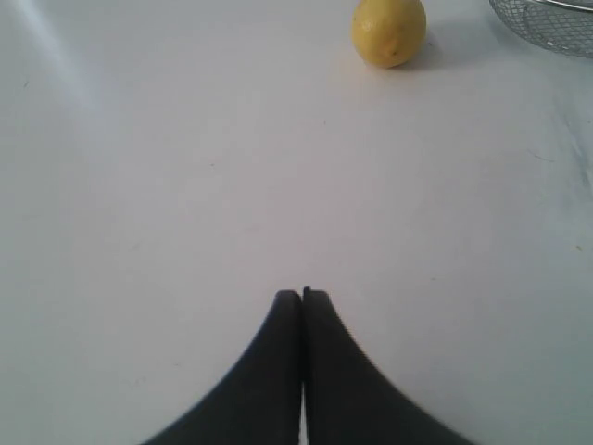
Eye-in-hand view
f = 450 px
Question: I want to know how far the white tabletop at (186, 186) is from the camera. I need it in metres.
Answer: about 0.307 metres

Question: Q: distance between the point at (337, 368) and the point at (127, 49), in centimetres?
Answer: about 43.8 centimetres

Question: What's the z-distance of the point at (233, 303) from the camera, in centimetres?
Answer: about 24.3 centimetres

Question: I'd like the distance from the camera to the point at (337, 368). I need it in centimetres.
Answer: about 8.0 centimetres

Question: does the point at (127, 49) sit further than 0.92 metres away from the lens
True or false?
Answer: false

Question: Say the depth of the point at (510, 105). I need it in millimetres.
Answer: about 314 millimetres

